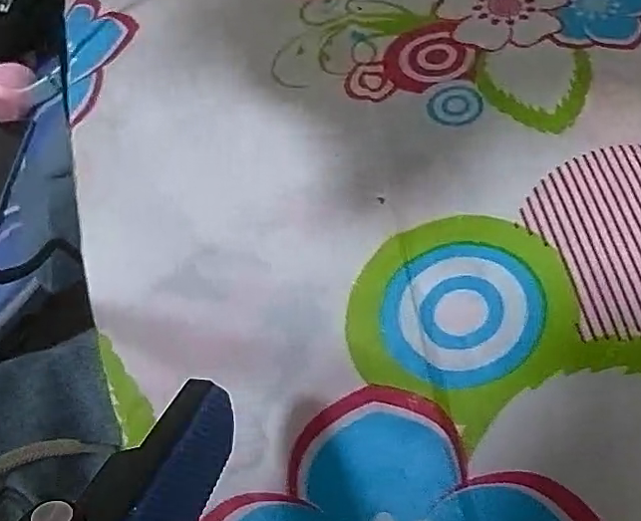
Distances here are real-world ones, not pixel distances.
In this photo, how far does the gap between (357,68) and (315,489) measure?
0.126 m

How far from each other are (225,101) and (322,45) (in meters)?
0.037

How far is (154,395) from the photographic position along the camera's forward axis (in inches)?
6.26

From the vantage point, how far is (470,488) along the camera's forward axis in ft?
0.419

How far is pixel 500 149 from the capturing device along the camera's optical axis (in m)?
0.162

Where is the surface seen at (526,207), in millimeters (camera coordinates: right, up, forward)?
(53, 14, 152)

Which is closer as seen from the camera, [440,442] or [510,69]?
[440,442]

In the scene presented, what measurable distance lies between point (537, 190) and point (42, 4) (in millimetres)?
772

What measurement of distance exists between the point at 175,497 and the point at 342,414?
0.057 metres

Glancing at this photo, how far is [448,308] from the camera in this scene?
147 millimetres

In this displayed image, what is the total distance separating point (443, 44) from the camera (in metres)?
0.184

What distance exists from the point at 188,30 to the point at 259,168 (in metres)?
0.078

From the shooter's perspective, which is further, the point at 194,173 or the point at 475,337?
the point at 194,173

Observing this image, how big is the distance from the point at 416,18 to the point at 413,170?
2.43 inches

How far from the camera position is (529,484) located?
124 mm

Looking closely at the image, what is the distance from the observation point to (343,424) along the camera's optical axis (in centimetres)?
14.2

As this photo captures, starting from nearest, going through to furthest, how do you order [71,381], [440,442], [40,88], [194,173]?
1. [440,442]
2. [194,173]
3. [71,381]
4. [40,88]

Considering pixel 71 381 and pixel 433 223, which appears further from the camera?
pixel 71 381

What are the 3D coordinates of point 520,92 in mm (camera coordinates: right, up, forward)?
(58, 50, 168)

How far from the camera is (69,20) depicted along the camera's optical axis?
24.8 centimetres

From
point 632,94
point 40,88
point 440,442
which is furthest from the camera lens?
point 40,88

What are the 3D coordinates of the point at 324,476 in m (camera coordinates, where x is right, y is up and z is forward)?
(0.000, -0.051, 0.138)

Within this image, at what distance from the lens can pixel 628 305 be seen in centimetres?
13.4
